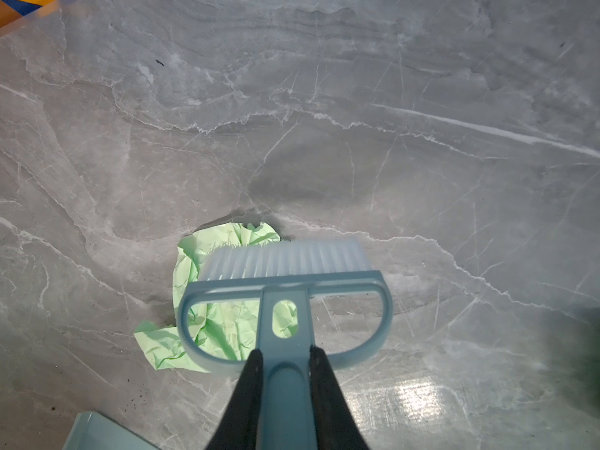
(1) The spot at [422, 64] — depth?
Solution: About 21 cm from the camera.
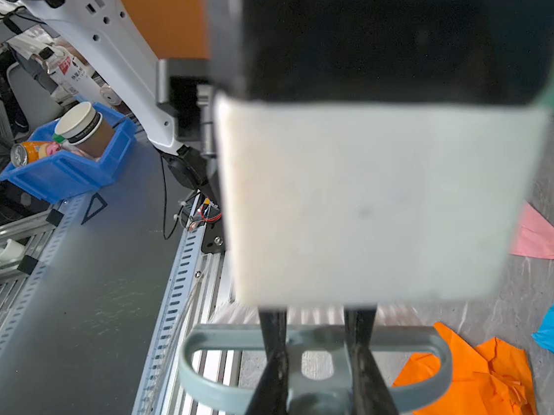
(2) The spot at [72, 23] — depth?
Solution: About 34 cm from the camera.
